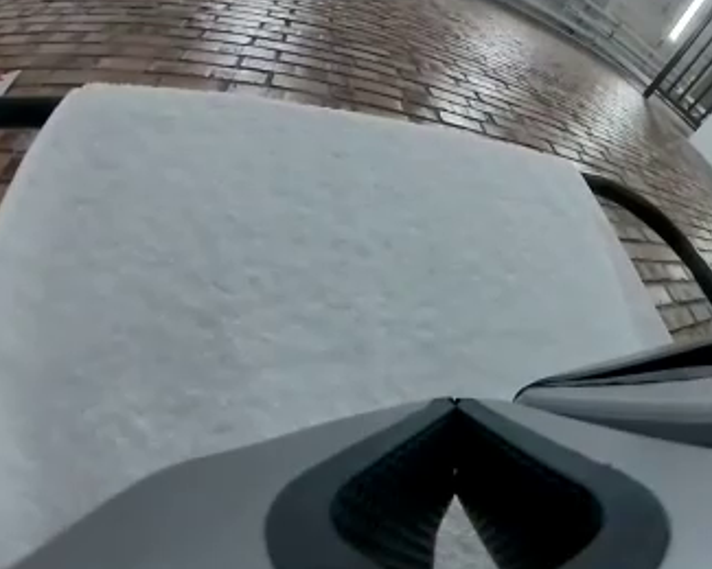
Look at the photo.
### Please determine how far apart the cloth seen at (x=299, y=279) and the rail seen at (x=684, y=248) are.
about 0.412 meters

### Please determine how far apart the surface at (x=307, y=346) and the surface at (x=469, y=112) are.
about 0.811 meters

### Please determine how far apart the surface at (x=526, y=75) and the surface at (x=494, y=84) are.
about 0.400 meters

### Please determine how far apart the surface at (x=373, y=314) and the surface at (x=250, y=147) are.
about 0.119 meters

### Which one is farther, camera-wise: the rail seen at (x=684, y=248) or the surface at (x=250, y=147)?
the rail seen at (x=684, y=248)

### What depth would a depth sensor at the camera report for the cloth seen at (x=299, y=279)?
about 0.152 meters

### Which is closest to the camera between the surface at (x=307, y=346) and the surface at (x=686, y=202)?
the surface at (x=307, y=346)

